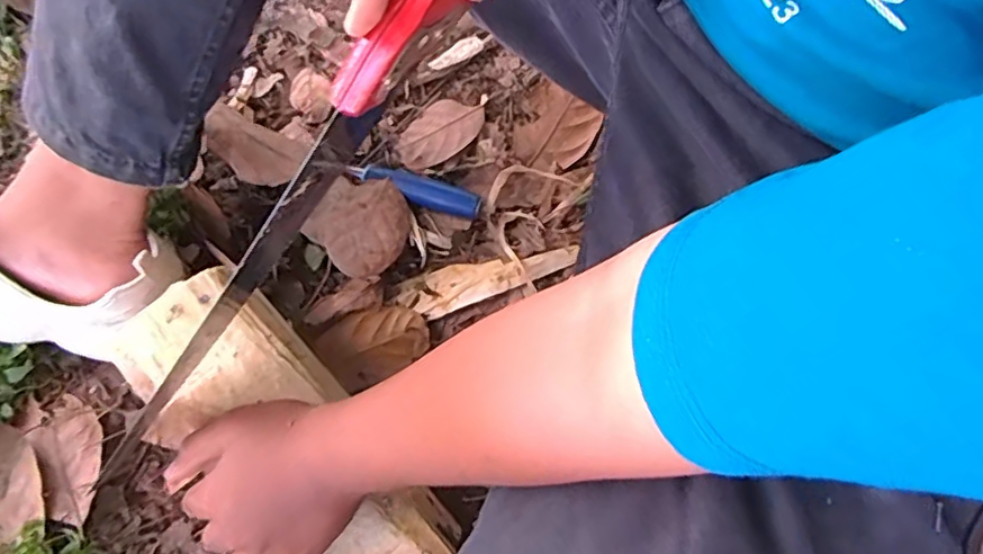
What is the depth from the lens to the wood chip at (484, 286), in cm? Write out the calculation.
Edges: (404, 305), (575, 246)
Physical size across the line of sight ≈ 15.7 cm
Size in pixels = √((575 − 404)² + (305 − 246)²) = 181 px
Focal length ≈ 680 px
Distance from the camera = focal length × physical size / size in pixels = 680 × 15.7 / 181 = 59.0 cm
